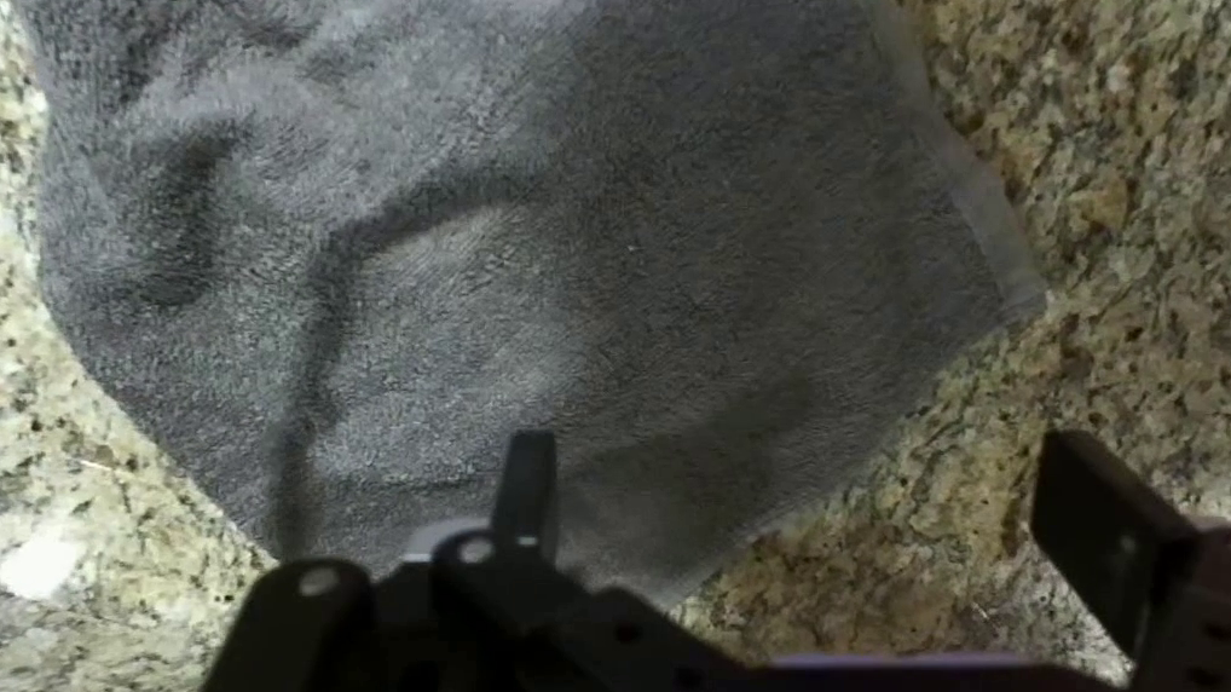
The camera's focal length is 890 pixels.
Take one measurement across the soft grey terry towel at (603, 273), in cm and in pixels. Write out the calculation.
Real span ≈ 37.4 cm
Edges: (42, 273), (1034, 273)
Span in pixels = 1034 - 42 = 992 px
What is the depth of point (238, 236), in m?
0.30
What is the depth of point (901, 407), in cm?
37.2
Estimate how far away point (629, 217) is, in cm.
30.6
